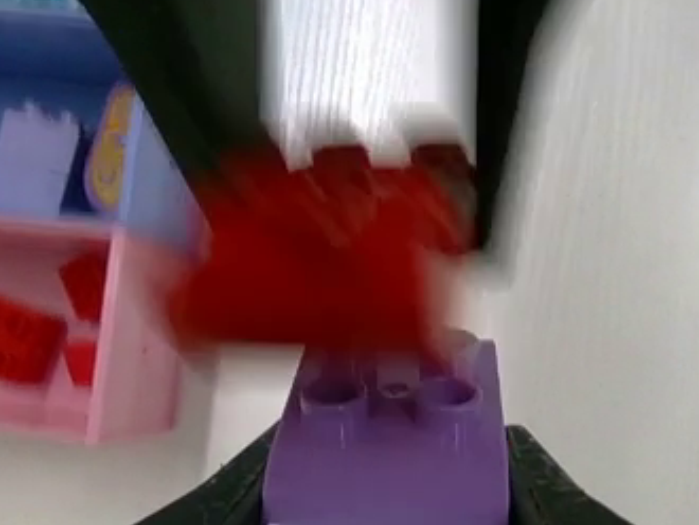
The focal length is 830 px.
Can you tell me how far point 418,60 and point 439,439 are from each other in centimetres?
27.4

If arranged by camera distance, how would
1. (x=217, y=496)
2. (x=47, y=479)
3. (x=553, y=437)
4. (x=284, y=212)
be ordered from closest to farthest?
(x=284, y=212)
(x=217, y=496)
(x=553, y=437)
(x=47, y=479)

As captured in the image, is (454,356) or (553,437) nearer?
(454,356)

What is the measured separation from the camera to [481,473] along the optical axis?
104 mm

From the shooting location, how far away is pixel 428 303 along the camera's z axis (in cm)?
8.4

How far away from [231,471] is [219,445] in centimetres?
23.6

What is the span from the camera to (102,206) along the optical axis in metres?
0.333

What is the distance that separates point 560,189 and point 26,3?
21.1 cm

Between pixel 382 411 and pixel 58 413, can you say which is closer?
pixel 382 411

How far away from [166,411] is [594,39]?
0.773 feet

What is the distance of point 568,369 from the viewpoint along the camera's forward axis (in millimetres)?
331

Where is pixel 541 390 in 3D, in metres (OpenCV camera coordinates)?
(0.079, 0.052, 0.332)

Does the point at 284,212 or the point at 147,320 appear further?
the point at 147,320

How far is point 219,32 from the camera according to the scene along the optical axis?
96 mm

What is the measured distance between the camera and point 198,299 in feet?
0.280

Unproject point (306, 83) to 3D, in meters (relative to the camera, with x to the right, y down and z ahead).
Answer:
(-0.018, -0.075, 0.367)

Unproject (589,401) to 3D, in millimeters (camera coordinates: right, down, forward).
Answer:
(98, 56, 328)

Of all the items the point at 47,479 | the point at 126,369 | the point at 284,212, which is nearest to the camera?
the point at 284,212

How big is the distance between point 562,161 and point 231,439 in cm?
18.0

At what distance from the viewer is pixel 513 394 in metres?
0.333

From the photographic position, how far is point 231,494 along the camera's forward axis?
0.107 m

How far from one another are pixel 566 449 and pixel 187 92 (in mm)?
271

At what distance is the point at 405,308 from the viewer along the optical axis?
84 millimetres
